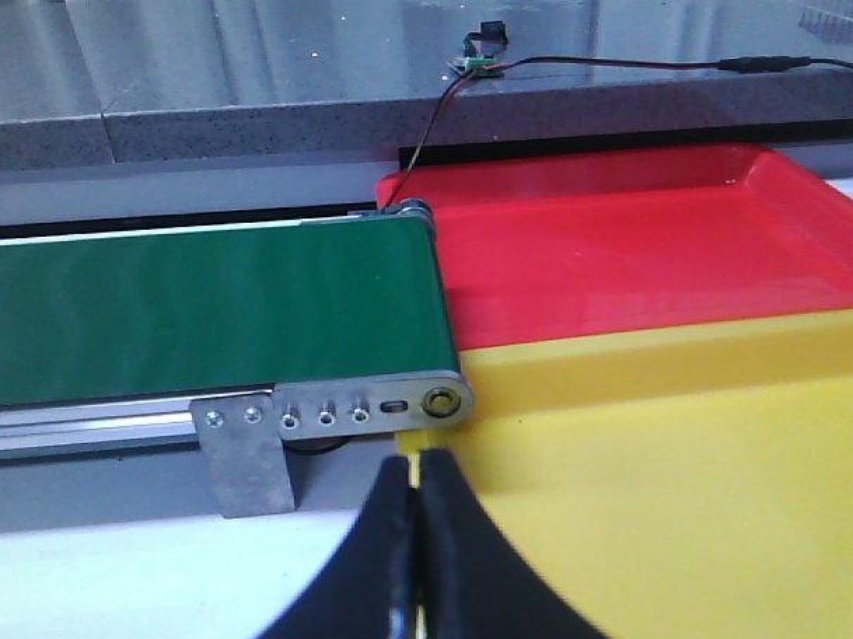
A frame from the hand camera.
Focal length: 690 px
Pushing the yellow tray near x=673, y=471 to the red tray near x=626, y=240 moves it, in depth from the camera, farther
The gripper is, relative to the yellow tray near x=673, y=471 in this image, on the left.
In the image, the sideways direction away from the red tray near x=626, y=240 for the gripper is left.
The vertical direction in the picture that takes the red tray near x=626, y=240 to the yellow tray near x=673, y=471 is down.
